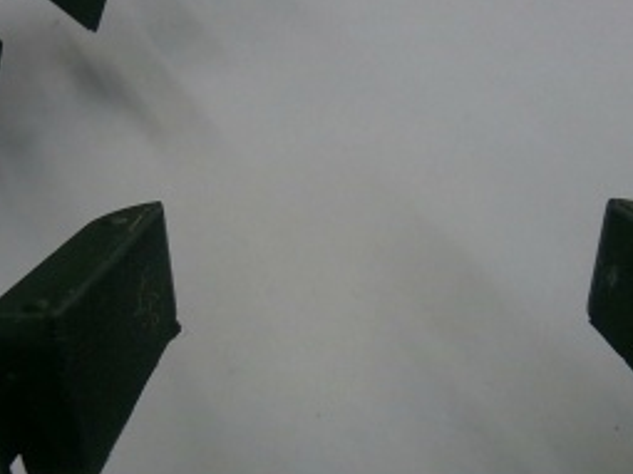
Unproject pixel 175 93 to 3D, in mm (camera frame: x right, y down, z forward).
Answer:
(-74, -76, 289)

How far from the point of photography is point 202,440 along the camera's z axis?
186 millimetres

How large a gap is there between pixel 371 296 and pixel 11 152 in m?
0.22

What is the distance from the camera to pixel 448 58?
24.9 cm

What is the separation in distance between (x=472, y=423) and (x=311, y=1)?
23.8cm

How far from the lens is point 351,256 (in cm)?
20.7

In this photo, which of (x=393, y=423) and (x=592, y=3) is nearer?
(x=393, y=423)

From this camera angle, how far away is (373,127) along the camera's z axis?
0.24 meters

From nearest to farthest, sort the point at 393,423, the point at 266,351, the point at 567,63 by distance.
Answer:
the point at 393,423 → the point at 266,351 → the point at 567,63

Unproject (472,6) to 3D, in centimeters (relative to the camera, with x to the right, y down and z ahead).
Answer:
(7.8, -11.4, 26.4)

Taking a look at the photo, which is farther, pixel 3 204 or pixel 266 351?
pixel 3 204

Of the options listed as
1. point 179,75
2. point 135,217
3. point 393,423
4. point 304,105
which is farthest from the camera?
point 179,75

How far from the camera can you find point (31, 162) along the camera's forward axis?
0.951 feet

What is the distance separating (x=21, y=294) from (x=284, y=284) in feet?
0.46

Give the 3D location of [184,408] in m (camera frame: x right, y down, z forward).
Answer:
(-0.047, 0.061, 0.194)

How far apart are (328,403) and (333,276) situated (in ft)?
0.16

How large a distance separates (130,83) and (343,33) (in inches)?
4.77

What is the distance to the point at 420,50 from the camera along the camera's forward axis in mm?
256

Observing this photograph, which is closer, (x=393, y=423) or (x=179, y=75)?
(x=393, y=423)

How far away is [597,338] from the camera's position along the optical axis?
0.545ft

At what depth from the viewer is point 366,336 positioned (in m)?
0.19

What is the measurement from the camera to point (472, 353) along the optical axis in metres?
0.17

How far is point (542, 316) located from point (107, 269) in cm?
14.4
